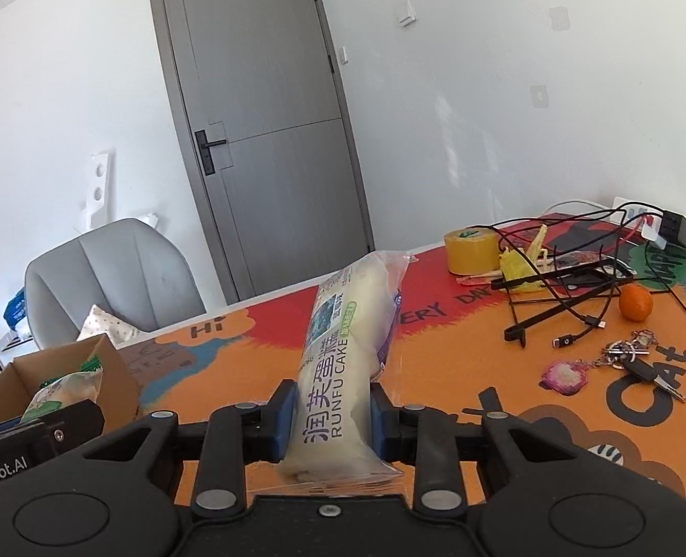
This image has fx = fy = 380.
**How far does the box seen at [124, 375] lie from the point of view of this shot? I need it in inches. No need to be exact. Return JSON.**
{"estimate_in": 12}

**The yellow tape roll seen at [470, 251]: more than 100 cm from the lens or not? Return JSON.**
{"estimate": false}

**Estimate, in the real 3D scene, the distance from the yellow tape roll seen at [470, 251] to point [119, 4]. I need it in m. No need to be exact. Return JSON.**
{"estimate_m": 2.06}

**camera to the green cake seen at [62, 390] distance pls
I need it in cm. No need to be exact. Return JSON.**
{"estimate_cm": 15}

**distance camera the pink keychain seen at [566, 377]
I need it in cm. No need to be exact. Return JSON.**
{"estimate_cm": 29}

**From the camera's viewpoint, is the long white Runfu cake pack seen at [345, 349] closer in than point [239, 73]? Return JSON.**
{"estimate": true}

